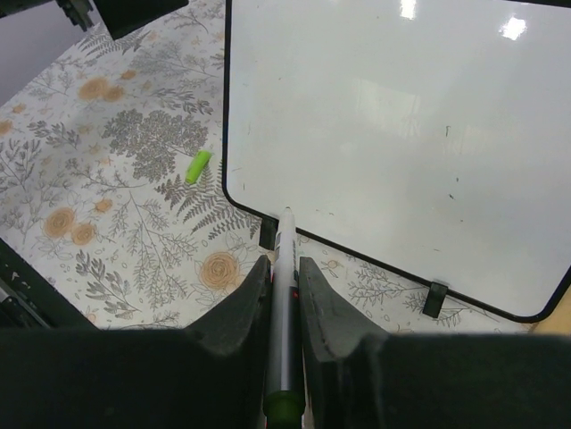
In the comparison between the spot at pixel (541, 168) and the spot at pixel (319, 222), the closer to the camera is the spot at pixel (541, 168).
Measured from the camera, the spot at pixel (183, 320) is 368 mm away.
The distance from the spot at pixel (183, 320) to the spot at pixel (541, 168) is 317 mm.
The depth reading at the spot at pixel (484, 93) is 240 mm.
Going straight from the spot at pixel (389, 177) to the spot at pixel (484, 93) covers 86 mm.
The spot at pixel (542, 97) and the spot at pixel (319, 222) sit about 188 mm from each other.
